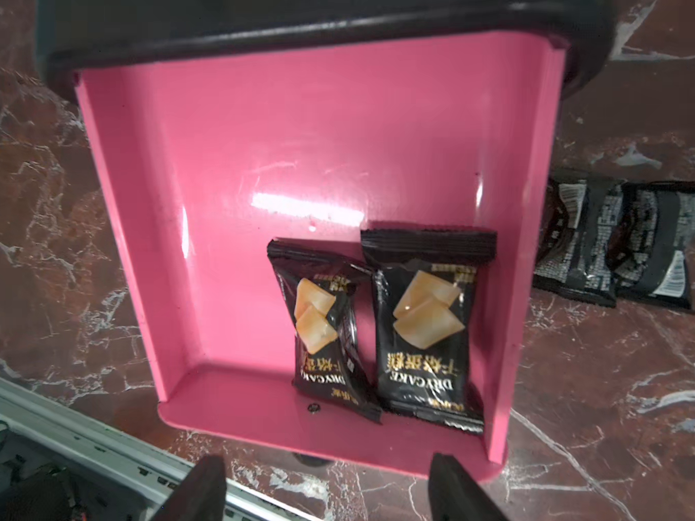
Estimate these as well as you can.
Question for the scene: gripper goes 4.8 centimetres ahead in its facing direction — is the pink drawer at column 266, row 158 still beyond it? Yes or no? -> Yes.
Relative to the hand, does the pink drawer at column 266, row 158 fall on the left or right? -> Left.
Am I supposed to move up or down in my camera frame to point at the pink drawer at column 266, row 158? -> Up.
